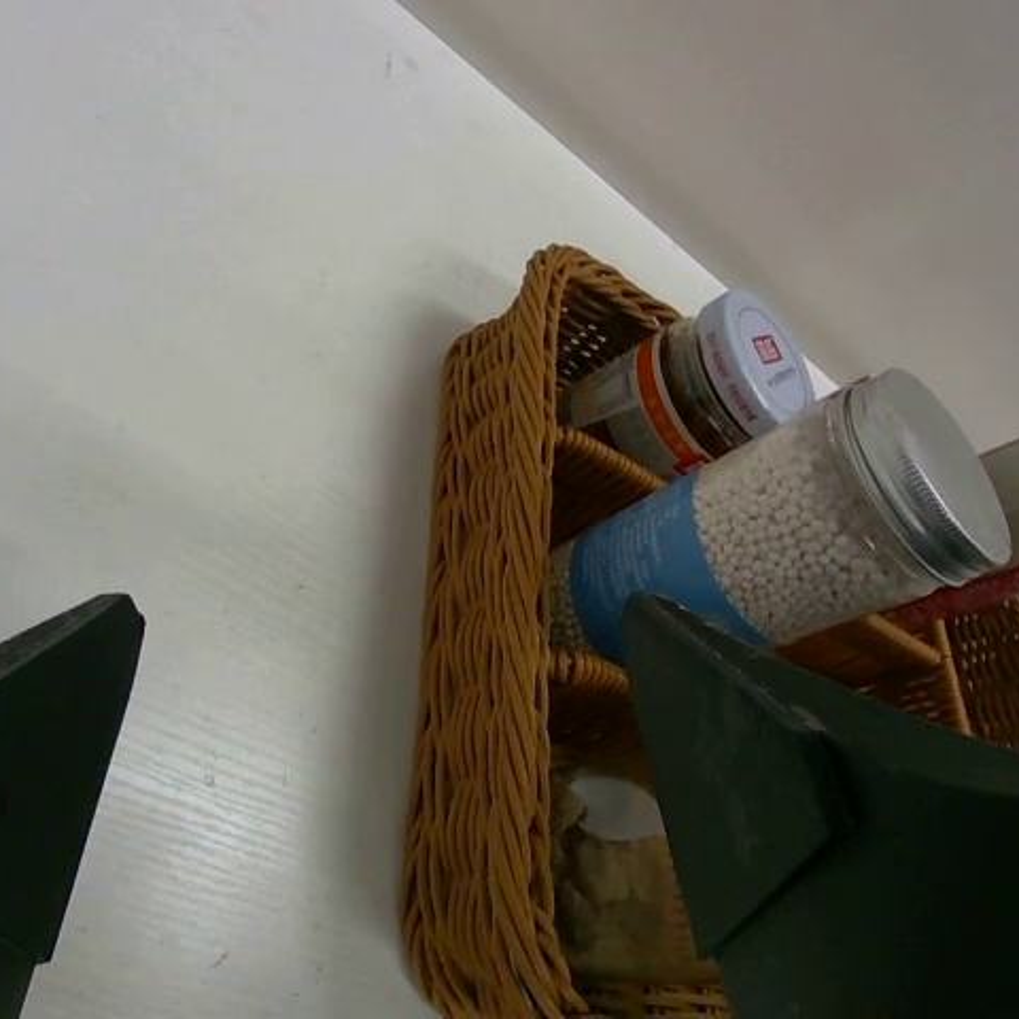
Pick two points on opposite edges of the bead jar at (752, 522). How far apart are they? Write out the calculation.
Physical size ≈ 5.4 cm
Opposite edges: (723, 460), (804, 632)
Apparent size = √((804 − 723)² + (632 − 460)²) = 190 px
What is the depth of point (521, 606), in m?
0.238
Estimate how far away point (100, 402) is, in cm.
25.9
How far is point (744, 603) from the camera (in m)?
0.232
